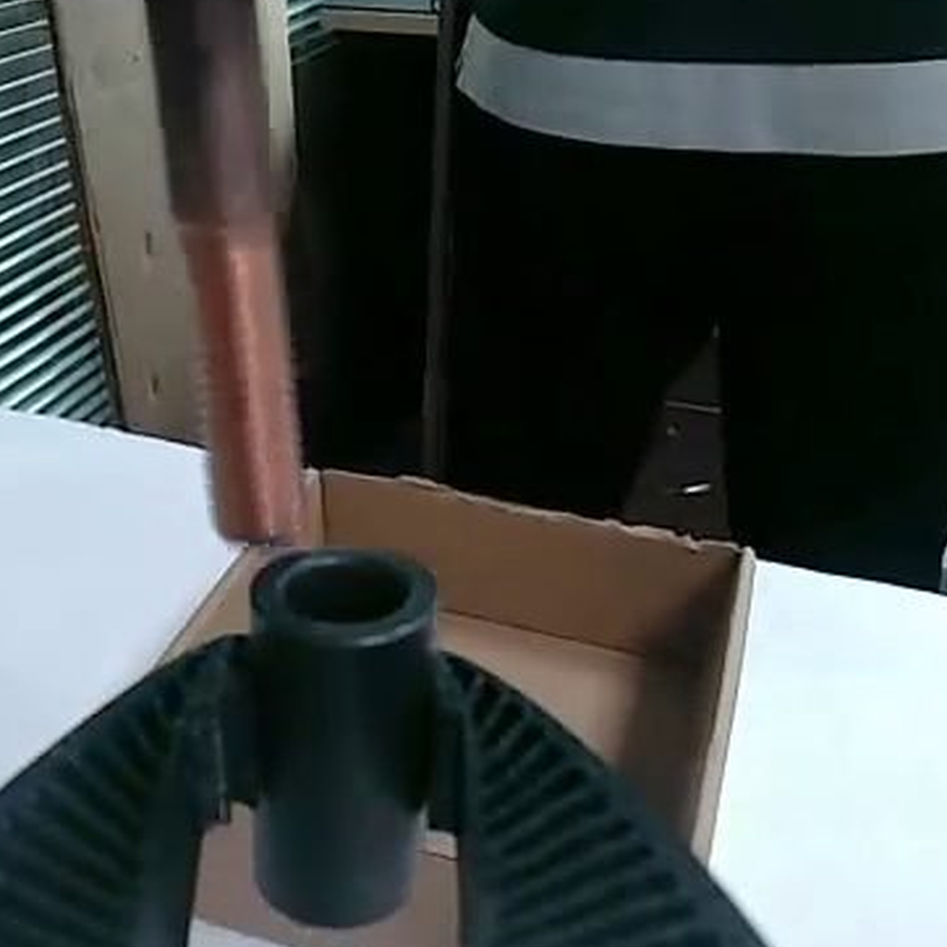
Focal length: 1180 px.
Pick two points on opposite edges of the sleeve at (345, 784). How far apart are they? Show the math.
True size ~ 4.5 cm
Edges: (345, 548), (345, 927)
Size in the image = 927 - 548 = 379 px
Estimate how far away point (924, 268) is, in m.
0.714
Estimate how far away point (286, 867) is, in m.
0.139
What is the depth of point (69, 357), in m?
1.202
